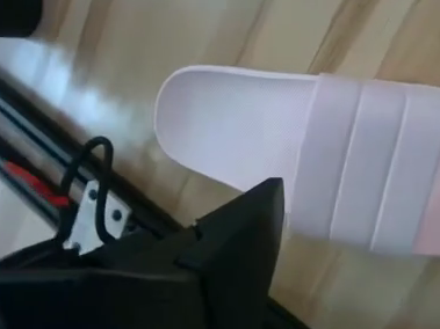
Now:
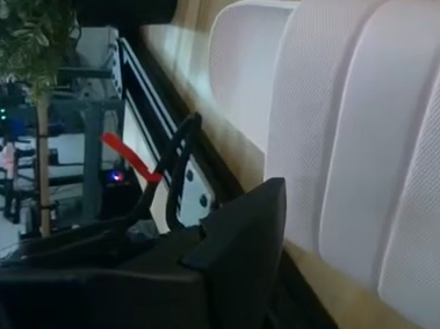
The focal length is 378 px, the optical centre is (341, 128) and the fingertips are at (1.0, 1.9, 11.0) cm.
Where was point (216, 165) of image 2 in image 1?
[119, 182]
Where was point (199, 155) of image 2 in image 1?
[99, 175]
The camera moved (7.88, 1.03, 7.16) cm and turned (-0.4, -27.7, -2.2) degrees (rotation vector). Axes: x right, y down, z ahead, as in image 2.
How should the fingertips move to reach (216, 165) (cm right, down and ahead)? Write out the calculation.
In image 1: (119, 182)
Lens distortion: small
With the camera's turn undone = (119, 182) rotated by (0.4, 27.7, 2.2) degrees = (322, 168)
Parallax in x = 322 − 216 = 106 px
Pixels from centre = 322 − 341 = -19 px
Depth = (focal length × move right − pixels from centre × move ahead) ÷ parallax = (378 × 7.88 − (-19) × 7.16) ÷ 106 = (2978.64 − (-136.04)) ÷ 106 = 3114.68 ÷ 106 = 29.4 cm
Right of the camera = (x − centre x) × depth ÷ focal length = (216 − 341) × 29.4 ÷ 378 = -9.7 cm
Down from the camera = (y − centre y) × depth ÷ focal length = (165 − 128) × 29.4 ÷ 378 = 2.9 cm
From the fingertips = (right, down, depth) − fingertips = (-9.7, 2.9, 29.4) − (1.0, 1.9, 11.0) = (-10.7, 1.0, 18.4) cm
Between the fingers? no
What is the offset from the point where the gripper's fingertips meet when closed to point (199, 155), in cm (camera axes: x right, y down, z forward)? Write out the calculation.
In image 1: (99, 175)
Lens distortion: small
With the camera's turn undone = (99, 175) rotated by (0.4, 27.7, 2.2) degrees = (307, 161)
Parallax in x = 307 − 199 = 108 px
Pixels from centre = 307 − 341 = -34 px
Depth = (focal length × move right − pixels from centre × move ahead) ÷ parallax = (378 × 7.88 − (-34) × 7.16) ÷ 108 = (2978.64 − (-243.44)) ÷ 108 = 3222.08 ÷ 108 = 29.8 cm
Right of the camera = (x − centre x) × depth ÷ focal length = (199 − 341) × 29.8 ÷ 378 = -11.2 cm
Down from the camera = (y − centre y) × depth ÷ focal length = (155 − 128) × 29.8 ÷ 378 = 2.1 cm
From the fingertips = (right, down, depth) − fingertips = (-11.2, 2.1, 29.8) − (1.0, 1.9, 11.0) = (-12.2, 0.2, 18.8) cm
Between the fingers? no
